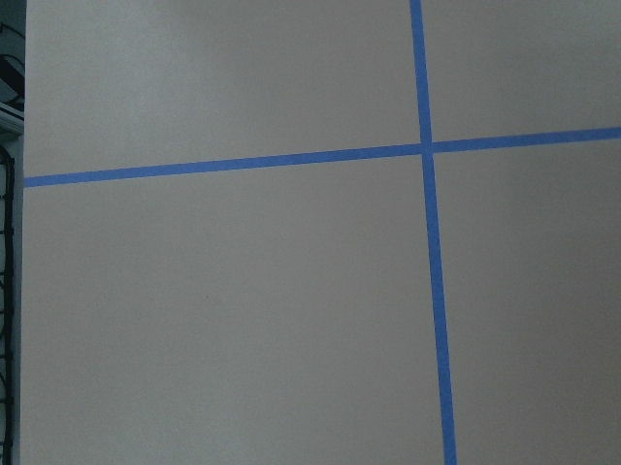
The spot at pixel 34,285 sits 44.4 cm from the camera.
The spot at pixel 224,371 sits 41.0 cm from the camera.
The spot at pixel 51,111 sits 45.8 cm from the camera.
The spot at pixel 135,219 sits 43.5 cm from the camera.
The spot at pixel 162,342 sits 42.1 cm from the camera.
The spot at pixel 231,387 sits 40.8 cm from the camera.
